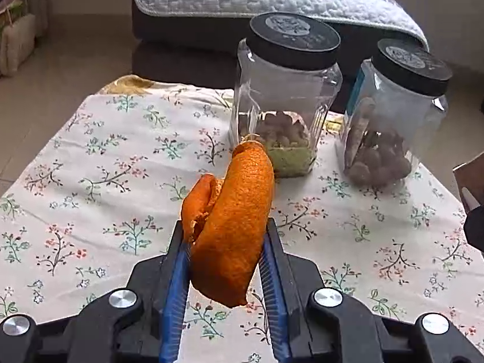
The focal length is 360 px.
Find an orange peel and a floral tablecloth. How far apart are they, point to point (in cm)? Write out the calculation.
Orange peel: at (229, 225), depth ≈ 9.7 cm
Floral tablecloth: at (95, 201), depth ≈ 35.3 cm
Gap in the image plane ≈ 14.2 cm
Depth gap = 35.3 − 9.7 = 25.6 cm
Distance = √(gap in the image plane² + depth gap²) = √(14.2² + 25.6²) = 29.3 cm
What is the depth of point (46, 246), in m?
0.302
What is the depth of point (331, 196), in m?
0.381
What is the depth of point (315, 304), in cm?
7.4
